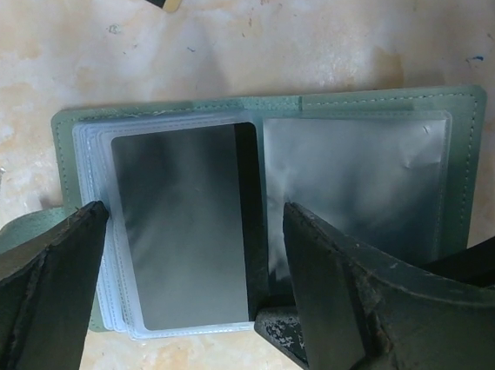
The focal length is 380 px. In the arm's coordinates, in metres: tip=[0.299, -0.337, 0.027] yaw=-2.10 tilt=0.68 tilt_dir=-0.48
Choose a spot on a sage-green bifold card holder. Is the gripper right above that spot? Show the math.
Sage-green bifold card holder: at (195, 168)
Where the gripper would land: (195, 211)
Offset right in the image ≈ 0.000 m
Offset up in the image ≈ 0.017 m
Image right, in the arm's axes = (cos(yaw), sin(yaw)) = (cos(-2.10), sin(-2.10)) = (-0.505, -0.863)
Image up, in the arm's axes = (-sin(yaw), cos(yaw)) = (0.863, -0.505)
Move = offset right * image right + offset up * image up = 0.000 * (-0.505, -0.863) + 0.017 * (0.863, -0.505) = (0.015, -0.009) m
Target = tip + move = (0.299, -0.337) + (0.015, -0.009) = (0.314, -0.346) m
Distance to move = sqrt(0.015^2 + (-0.009)^2) = 0.017 m
Lined up (within 0.02 m)? 0.017 < 0.02, so yes
